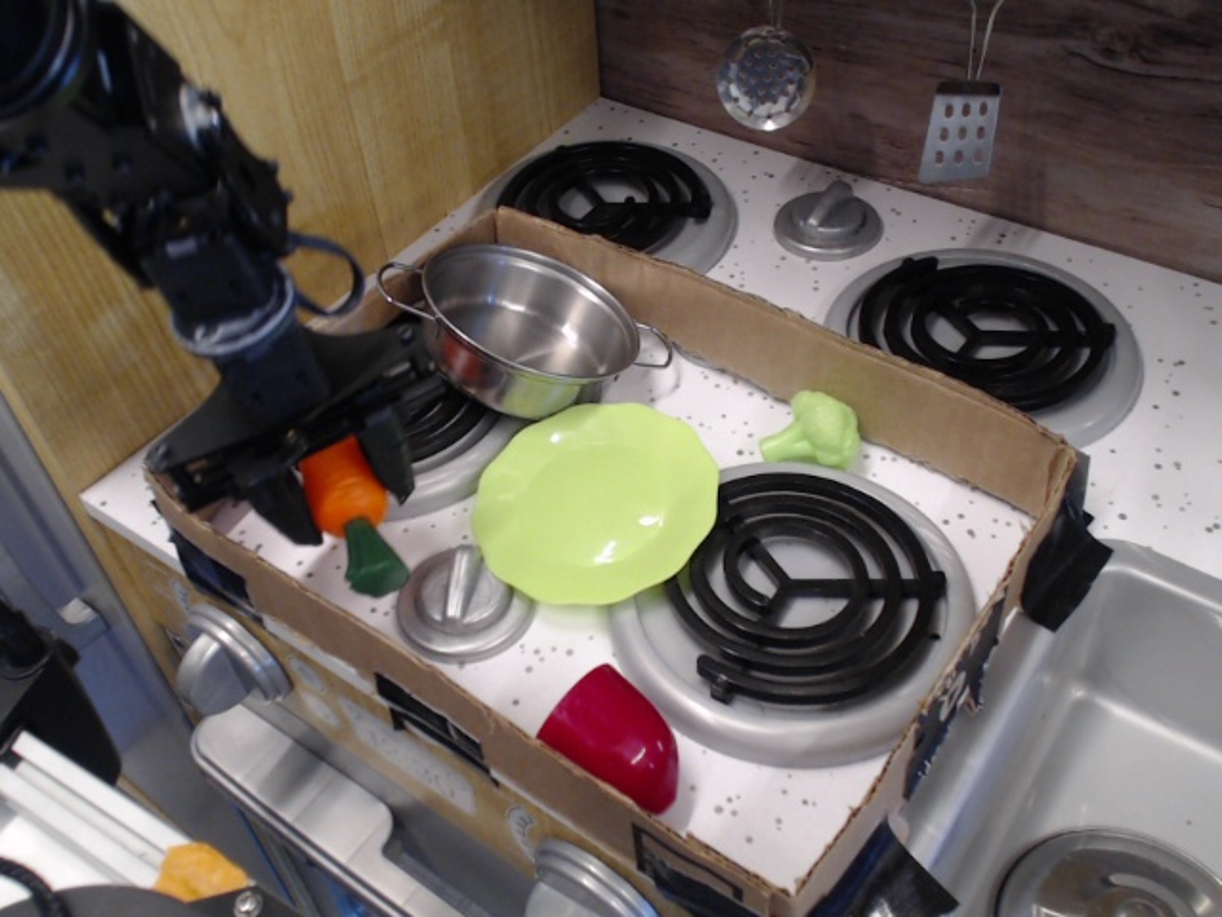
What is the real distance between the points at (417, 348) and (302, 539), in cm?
8.9
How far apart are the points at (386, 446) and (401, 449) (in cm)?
0.7
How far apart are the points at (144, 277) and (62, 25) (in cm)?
12.2
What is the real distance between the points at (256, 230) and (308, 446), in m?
0.100
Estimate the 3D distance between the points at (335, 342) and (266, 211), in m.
0.074
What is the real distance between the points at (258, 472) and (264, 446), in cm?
1.4
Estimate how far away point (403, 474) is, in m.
0.435
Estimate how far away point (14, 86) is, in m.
0.231
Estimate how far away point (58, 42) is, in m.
0.235
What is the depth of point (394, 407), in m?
0.410
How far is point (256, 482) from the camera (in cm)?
40.3
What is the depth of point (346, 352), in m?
0.408
